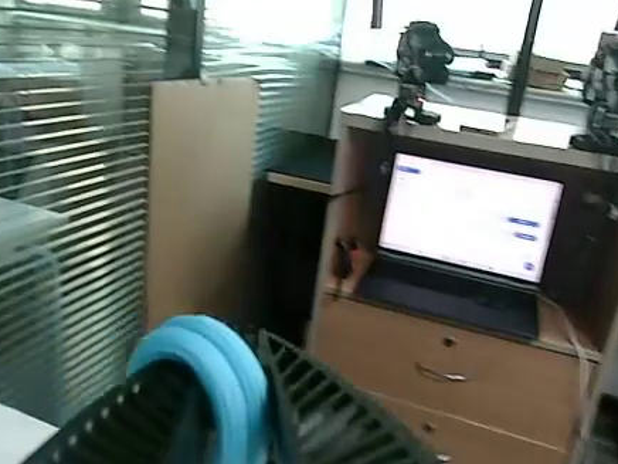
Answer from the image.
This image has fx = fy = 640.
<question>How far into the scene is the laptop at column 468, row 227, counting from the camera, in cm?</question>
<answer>About 161 centimeters</answer>
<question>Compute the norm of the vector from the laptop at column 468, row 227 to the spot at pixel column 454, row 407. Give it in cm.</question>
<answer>About 44 centimeters</answer>
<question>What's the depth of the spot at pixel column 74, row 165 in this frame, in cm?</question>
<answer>About 109 centimeters</answer>
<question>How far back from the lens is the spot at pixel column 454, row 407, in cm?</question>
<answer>About 145 centimeters</answer>
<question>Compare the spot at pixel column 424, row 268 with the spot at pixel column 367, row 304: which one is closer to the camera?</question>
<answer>The spot at pixel column 367, row 304</answer>
